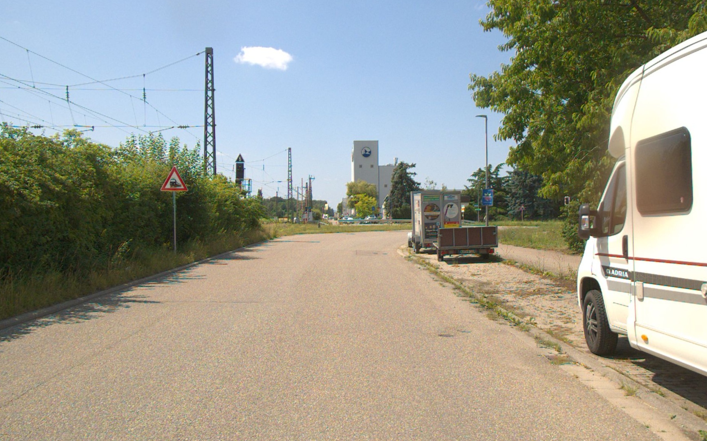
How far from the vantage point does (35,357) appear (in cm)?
706

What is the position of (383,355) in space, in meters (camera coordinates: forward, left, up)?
(7.18, -0.32, -1.40)

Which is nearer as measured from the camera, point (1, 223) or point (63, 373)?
point (63, 373)

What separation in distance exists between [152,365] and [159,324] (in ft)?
8.14

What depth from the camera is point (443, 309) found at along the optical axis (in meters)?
10.8

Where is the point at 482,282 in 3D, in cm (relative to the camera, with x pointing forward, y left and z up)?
(1514, -295, -136)

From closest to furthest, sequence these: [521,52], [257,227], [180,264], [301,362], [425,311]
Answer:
[301,362], [425,311], [521,52], [180,264], [257,227]

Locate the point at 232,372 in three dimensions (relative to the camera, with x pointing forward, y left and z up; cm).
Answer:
(641, 117, -140)

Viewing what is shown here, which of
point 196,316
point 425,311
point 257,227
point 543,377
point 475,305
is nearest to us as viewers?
point 543,377

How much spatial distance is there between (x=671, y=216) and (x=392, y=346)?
136 inches

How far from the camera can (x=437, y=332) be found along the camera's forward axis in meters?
8.68

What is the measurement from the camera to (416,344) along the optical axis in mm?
7815

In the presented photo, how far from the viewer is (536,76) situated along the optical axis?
39.3ft

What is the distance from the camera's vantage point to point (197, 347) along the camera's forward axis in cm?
756

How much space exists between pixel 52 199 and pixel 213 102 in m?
26.9

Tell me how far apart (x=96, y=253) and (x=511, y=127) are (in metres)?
8.49

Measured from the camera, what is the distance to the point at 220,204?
2879cm

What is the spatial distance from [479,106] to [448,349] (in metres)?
7.52

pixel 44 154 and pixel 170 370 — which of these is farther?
pixel 44 154

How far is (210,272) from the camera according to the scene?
684 inches

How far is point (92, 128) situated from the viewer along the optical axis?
3830 cm

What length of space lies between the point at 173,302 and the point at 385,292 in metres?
4.16

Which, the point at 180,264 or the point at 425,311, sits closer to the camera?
the point at 425,311
